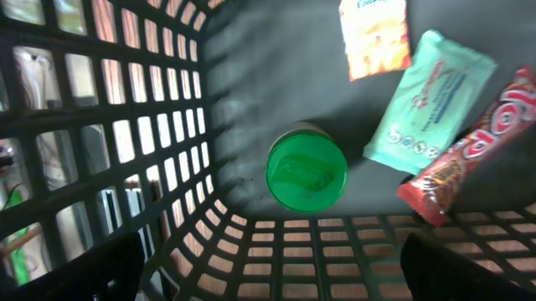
1. If the column index for the mint-green packet at 447,75 were accidentally copied from the green lid, would it be too small or too large, with columns numbered left to right?
too small
2. To line the mint-green packet at 447,75 up vertically with the green lid in the picture, must the mint-green packet at 447,75 slide to the right?
no
3. If the camera rolled a half turn around its lens axis, which side of the image would the basket at 129,134 be on, right or left?
right
4. If the picture were mirrored top-to-bottom, would the green lid then sit nearer the top edge than the mint-green packet at 447,75?
yes
